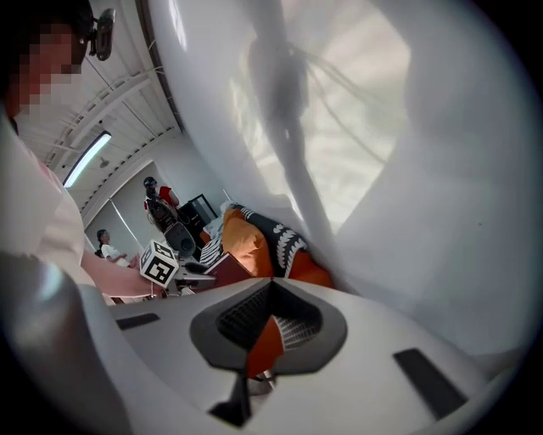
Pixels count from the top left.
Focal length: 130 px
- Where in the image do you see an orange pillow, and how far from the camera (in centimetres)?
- (243, 240), 42.5 cm
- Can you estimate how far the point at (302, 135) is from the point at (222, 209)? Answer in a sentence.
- A straight line from the point at (222, 209) to the point at (302, 135) would be 148.5 cm long.
